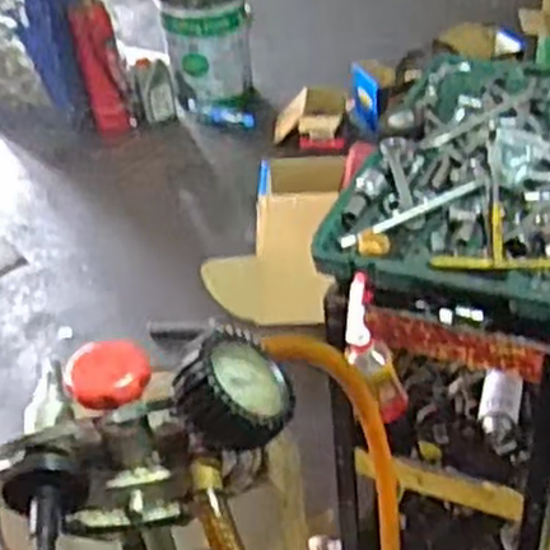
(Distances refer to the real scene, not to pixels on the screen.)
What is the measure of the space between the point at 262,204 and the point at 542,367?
148.9 cm

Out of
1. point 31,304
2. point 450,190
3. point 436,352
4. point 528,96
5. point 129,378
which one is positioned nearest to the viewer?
point 129,378

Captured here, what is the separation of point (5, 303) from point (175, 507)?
227.2 centimetres

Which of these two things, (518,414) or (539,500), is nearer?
(539,500)

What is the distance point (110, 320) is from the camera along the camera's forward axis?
8.662ft

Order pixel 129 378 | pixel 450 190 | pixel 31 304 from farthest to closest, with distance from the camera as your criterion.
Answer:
pixel 31 304, pixel 450 190, pixel 129 378

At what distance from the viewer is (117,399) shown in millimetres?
530

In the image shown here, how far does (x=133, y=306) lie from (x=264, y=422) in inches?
84.34

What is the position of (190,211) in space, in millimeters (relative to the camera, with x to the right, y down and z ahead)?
(-252, -187, 2845)

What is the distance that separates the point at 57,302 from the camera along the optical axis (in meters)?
2.732

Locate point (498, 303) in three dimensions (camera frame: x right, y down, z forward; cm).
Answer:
(31.7, 4.0, 129.0)

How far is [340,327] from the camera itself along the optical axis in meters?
1.313

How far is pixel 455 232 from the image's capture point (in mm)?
1367

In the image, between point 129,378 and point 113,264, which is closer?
point 129,378

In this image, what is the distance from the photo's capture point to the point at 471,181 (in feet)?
4.798

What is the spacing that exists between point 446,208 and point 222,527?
3.160 feet

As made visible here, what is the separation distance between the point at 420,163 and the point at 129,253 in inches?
57.48

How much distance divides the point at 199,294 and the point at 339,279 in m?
1.309

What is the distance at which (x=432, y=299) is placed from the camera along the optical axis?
1367 mm

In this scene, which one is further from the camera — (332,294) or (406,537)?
(406,537)

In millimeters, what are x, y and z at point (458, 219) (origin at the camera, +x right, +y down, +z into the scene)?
(278, -84, 1386)

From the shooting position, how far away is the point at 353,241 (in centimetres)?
135.7

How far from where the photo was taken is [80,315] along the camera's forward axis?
2674mm
